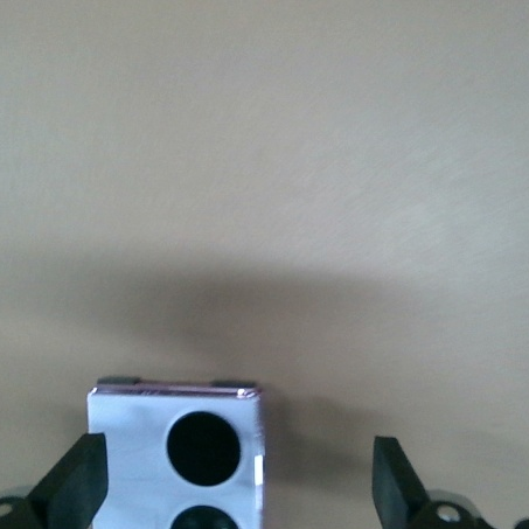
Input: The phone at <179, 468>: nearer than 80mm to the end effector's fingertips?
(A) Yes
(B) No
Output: A
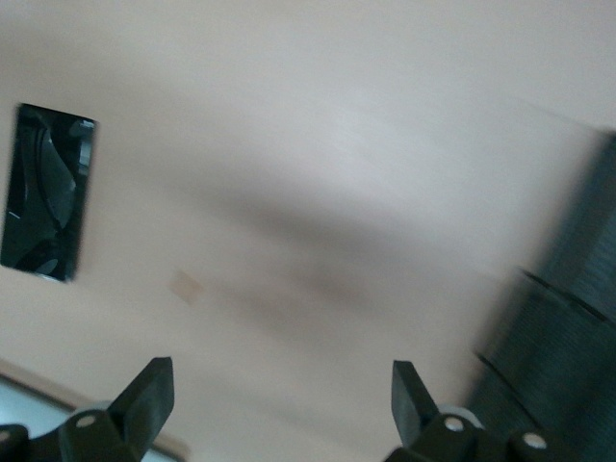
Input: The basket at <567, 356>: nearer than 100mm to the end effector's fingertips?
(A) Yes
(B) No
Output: B
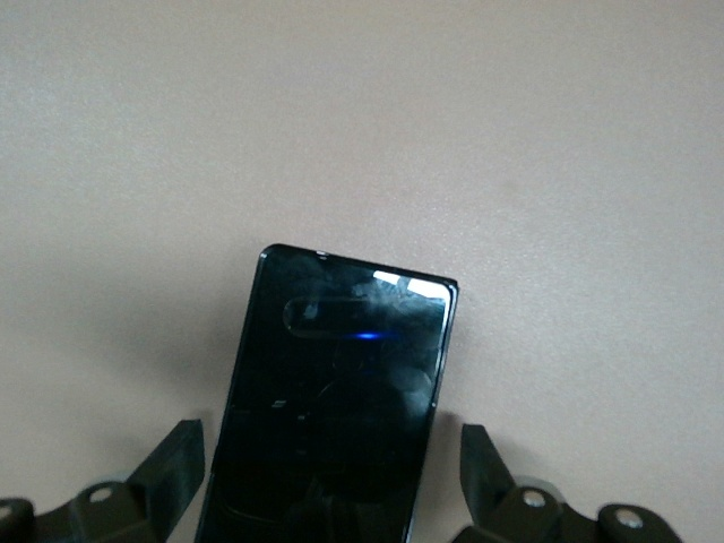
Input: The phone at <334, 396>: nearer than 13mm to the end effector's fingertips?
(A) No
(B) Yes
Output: A
